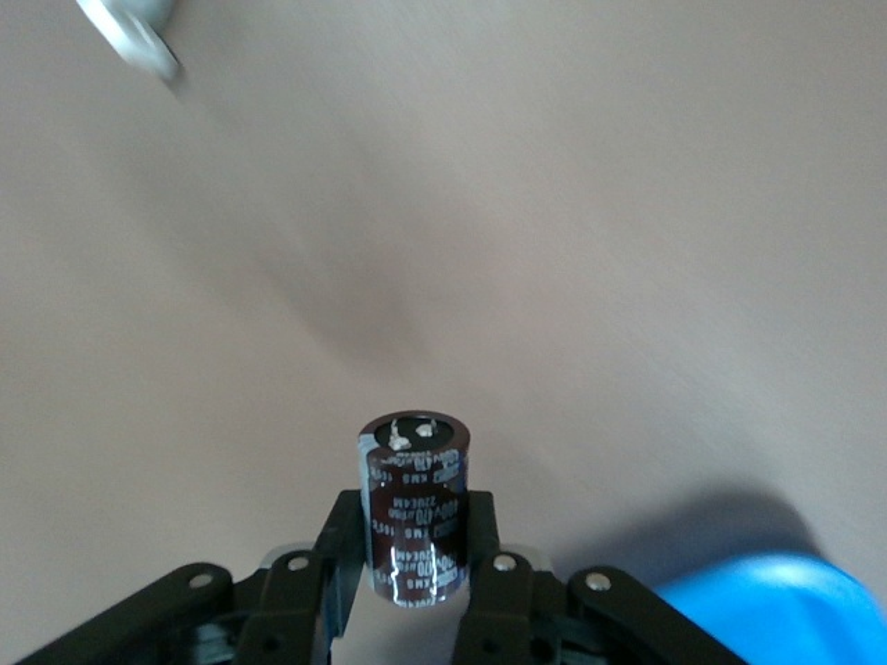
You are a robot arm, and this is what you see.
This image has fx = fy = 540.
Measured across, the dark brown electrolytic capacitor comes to 28mm.
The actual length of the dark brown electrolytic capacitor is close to 52mm.
